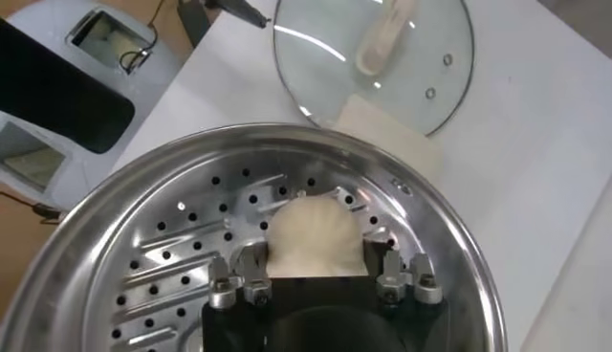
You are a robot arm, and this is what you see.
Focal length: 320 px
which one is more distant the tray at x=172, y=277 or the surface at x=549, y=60 The surface at x=549, y=60
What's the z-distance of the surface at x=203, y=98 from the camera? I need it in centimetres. 39 cm
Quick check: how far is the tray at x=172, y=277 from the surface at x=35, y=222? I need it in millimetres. 1047 mm
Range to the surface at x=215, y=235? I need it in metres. 0.27 m
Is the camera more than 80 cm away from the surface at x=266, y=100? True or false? False
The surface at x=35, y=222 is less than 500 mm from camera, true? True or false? False
